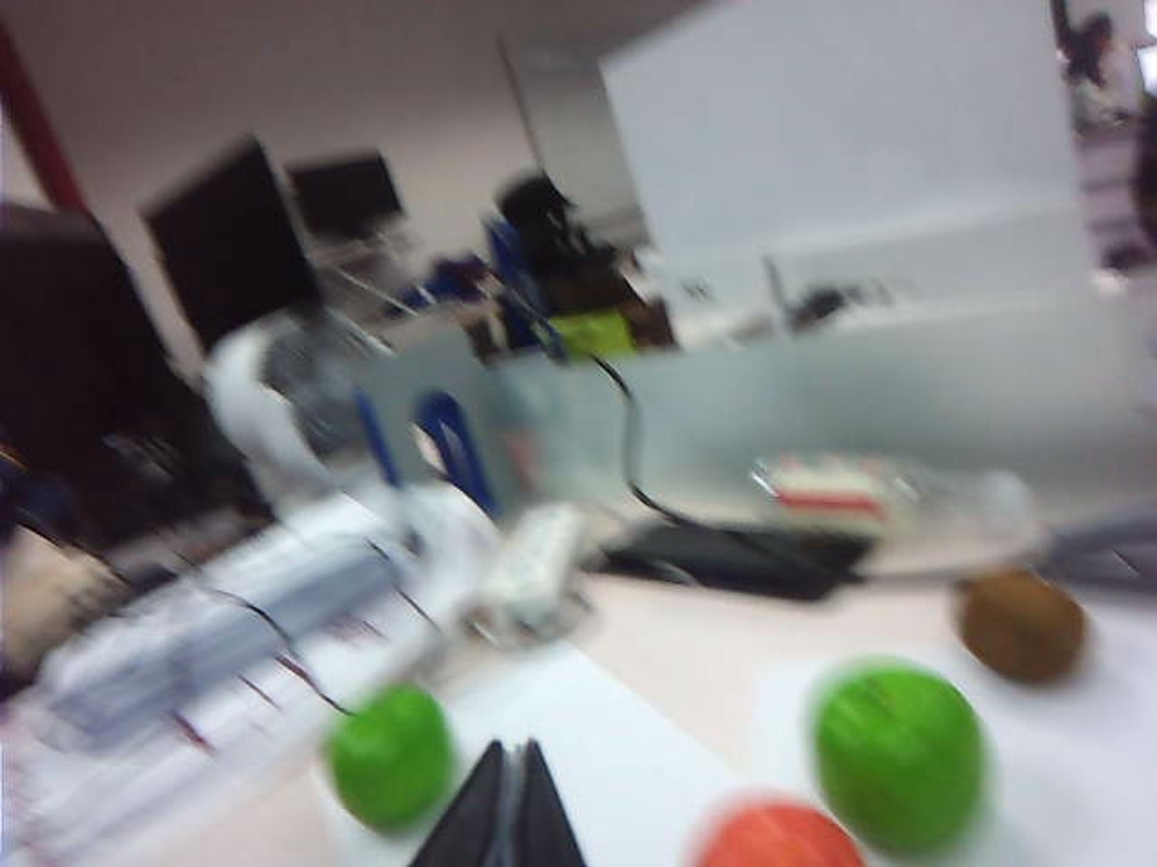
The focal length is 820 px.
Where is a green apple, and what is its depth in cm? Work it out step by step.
Position in the image: (393, 755)
Edge pixels: (360, 709), (429, 812)
Size in pixels = √((429 - 360)² + (812 - 709)²) = 124 px
Physical size ≈ 7.6 cm
Distance = focal length · physical size / size in pixels = 820 · 7.6 / 124 = 50.3 cm
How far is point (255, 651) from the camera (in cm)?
73.4
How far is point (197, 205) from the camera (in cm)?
136.0
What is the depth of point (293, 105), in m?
3.509
